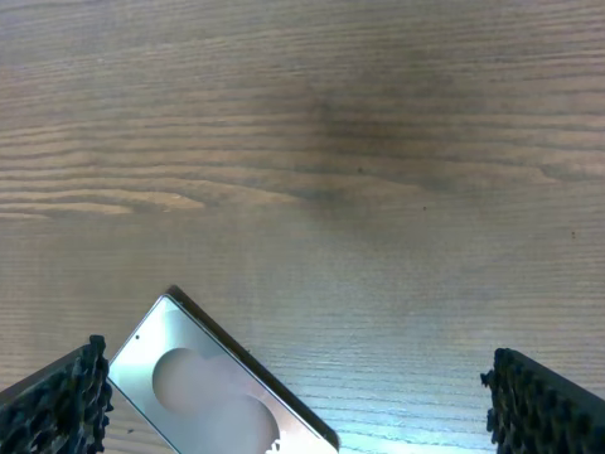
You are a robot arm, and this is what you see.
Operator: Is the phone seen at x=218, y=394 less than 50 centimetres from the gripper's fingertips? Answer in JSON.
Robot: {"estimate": true}
